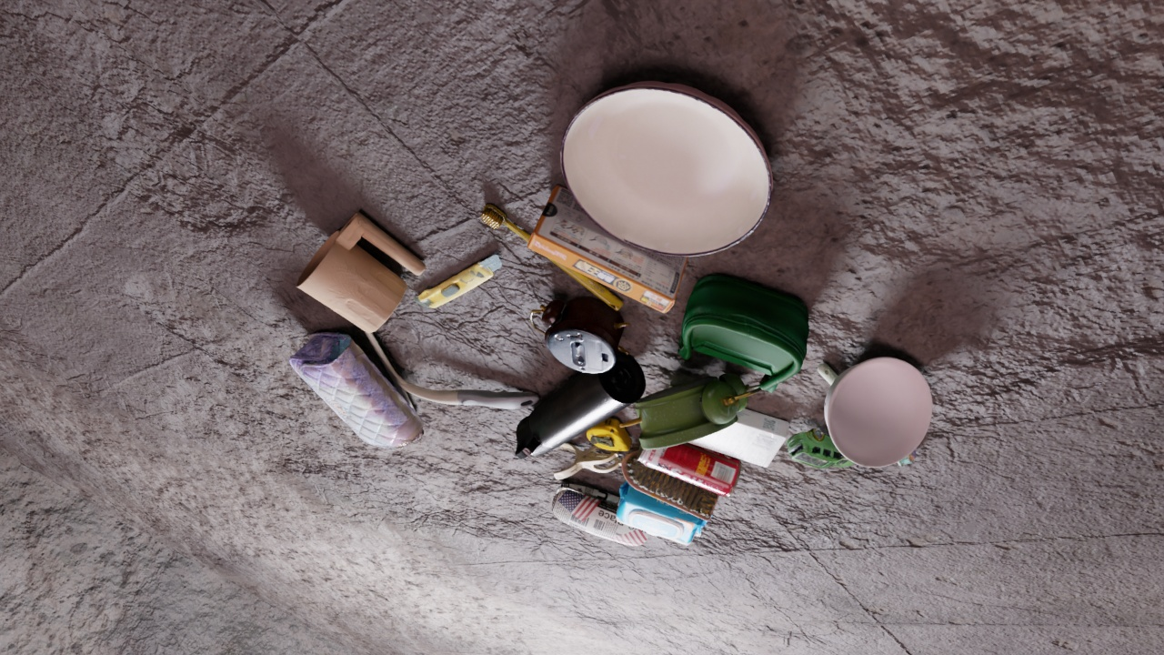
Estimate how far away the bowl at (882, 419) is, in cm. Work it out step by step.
Edges: (823, 412), (932, 412)
True size ≈ 11.7 cm
Size in pixels = 932 - 823 = 109 px
Focal length ≈ 830 px
Depth = focal length · true size / size in pixels = 830 · 11.7 / 109 = 89.1 cm
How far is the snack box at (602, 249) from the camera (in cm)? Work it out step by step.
Edges: (541, 215), (680, 283)
True size ≈ 15.3 cm
Size in pixels = √((680 - 541)² + (283 - 215)²) = 155 px
Depth = focal length · true size / size in pixels = 830 · 15.3 / 155 = 81.9 cm
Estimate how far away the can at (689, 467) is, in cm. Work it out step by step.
Edges: (643, 449), (735, 484)
True size ≈ 13.3 cm
Size in pixels = √((735 - 643)² + (484 - 449)²) = 98 px
Depth = focal length · true size / size in pixels = 830 · 13.3 / 98 = 112.6 cm
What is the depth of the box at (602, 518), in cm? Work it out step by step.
Edges: (551, 504), (646, 535)
True size ≈ 15.8 cm
Size in pixels = √((646 - 551)² + (535 - 504)²) = 100 px
Depth = focal length · true size / size in pixels = 830 · 15.8 / 100 = 131.1 cm
